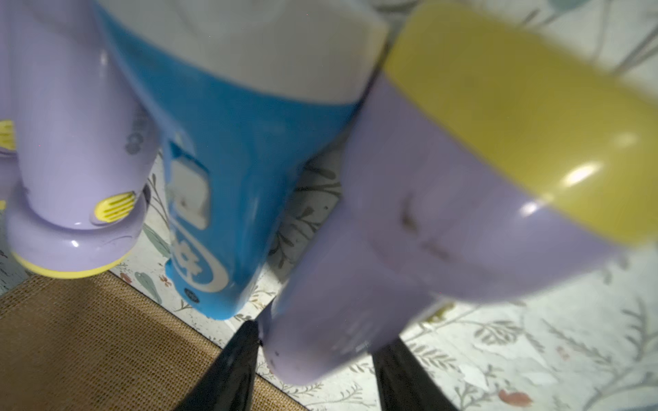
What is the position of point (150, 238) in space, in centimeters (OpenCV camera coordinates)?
(-10.5, 2.1, 14.4)

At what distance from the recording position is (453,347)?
10.2cm

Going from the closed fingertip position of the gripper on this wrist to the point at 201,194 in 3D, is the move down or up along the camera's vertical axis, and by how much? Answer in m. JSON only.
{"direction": "up", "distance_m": 0.052}

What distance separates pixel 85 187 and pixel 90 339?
152 millimetres

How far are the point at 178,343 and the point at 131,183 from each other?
0.153 meters

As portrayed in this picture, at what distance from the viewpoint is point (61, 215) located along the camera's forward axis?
0.278ft

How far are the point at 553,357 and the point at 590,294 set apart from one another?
32 mm

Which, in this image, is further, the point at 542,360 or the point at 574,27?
the point at 542,360

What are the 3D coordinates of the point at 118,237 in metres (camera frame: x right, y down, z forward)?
(-0.089, 0.015, 0.103)

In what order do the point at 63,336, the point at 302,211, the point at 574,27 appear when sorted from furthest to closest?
1. the point at 63,336
2. the point at 302,211
3. the point at 574,27

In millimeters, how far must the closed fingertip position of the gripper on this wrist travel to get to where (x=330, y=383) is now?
86

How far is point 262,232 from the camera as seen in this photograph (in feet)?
0.218

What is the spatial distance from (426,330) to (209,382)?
88 mm

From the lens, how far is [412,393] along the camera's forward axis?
0.064 m

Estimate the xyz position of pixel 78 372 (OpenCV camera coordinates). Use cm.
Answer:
(-15.5, 10.3, 14.9)

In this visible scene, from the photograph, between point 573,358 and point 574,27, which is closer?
point 574,27

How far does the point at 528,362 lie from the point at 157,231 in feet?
0.628

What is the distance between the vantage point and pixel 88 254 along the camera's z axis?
0.321ft

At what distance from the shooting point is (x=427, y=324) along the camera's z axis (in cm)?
10.2

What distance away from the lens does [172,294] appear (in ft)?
0.562

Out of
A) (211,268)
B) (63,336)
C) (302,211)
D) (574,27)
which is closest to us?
(574,27)

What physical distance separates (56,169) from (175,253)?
0.043m

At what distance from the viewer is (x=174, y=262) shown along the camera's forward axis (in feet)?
0.284

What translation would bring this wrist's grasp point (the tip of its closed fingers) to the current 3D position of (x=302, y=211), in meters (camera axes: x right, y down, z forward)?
(-0.007, -0.047, 0.000)

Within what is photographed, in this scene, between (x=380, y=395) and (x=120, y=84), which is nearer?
(x=120, y=84)

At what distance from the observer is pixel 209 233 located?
6.3 cm

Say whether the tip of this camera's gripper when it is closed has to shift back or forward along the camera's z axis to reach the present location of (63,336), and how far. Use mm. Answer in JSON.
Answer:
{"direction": "forward", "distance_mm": 63}
